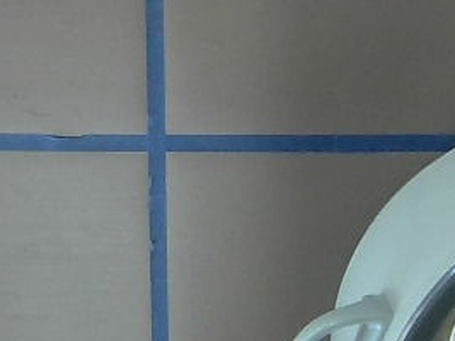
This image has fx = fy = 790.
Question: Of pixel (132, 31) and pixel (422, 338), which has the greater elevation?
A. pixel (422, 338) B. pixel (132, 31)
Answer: A

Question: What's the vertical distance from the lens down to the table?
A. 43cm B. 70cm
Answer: A

